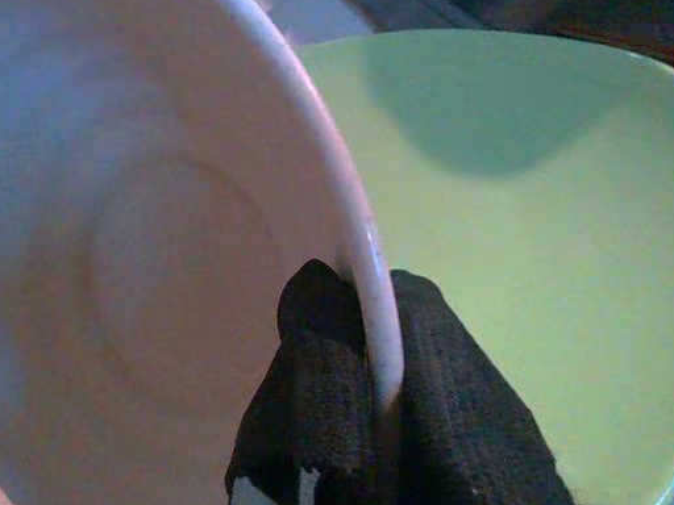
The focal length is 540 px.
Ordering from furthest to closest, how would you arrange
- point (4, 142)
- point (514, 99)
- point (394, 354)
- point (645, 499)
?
point (514, 99)
point (4, 142)
point (645, 499)
point (394, 354)

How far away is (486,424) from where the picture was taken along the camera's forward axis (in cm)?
6.0

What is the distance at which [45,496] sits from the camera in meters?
0.15

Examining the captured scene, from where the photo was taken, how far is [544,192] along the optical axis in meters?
0.16

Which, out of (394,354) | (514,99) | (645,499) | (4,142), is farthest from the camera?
(514,99)

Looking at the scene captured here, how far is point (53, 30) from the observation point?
113 mm

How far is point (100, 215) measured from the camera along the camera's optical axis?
14.6 centimetres

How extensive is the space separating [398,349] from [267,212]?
2.25 inches

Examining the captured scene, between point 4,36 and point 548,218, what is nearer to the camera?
point 4,36

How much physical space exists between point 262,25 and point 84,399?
13.3 centimetres

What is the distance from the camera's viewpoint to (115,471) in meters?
0.15

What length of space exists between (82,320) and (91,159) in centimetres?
4.9

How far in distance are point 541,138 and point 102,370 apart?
0.501 feet

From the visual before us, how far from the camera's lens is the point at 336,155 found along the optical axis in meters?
0.07

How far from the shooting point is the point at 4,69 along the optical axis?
12.3 centimetres

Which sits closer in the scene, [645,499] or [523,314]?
[645,499]

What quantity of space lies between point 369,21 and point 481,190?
13.9cm

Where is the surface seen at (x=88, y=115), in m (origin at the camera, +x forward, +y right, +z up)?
(0.129, -0.061, 0.034)

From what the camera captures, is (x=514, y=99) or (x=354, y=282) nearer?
(x=354, y=282)

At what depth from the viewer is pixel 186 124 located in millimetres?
117

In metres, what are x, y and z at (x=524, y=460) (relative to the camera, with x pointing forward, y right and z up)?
(0.058, 0.020, -0.023)

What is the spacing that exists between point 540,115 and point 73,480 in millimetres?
181

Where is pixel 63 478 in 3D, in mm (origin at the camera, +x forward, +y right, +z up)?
(151, -79, -65)
